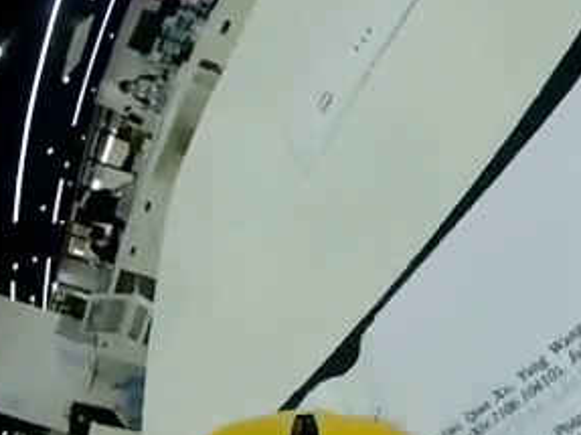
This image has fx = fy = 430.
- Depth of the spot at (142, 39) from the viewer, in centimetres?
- 503.4 centimetres from the camera.
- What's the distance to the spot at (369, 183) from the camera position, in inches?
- Approximately 7.0 inches.
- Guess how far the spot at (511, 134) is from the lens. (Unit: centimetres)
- I'd say 10.7 centimetres.
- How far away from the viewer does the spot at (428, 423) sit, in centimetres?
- 9.3 centimetres.
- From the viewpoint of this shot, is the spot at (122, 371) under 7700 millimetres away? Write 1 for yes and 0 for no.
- 1
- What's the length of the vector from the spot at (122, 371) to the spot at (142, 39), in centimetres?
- approx 405.9 centimetres
